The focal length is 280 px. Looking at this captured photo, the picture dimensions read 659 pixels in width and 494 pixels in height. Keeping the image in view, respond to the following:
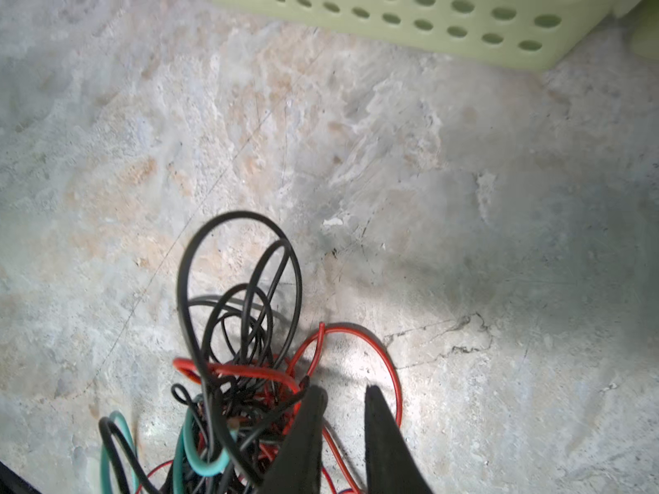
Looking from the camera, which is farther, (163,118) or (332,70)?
(163,118)

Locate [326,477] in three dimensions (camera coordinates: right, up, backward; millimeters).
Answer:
(-1, -131, -170)

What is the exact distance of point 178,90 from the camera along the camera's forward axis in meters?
0.19

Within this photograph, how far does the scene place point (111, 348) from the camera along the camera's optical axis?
0.713ft

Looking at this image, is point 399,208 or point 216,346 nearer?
point 399,208

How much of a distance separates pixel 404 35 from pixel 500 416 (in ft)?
0.61

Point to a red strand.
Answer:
(389, 363)

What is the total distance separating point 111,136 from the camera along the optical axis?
0.671 feet

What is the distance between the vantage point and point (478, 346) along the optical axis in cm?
14.1

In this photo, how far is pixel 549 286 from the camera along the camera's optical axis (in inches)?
5.12

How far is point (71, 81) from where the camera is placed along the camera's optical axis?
8.37 inches

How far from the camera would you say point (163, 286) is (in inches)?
7.84

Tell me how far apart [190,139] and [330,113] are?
96mm

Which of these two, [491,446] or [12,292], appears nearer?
[491,446]

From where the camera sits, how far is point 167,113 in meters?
0.19

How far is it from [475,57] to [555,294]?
4.45 inches

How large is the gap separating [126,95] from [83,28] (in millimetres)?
61

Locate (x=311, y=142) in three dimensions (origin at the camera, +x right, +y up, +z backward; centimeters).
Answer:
(-1.0, 5.7, -16.1)
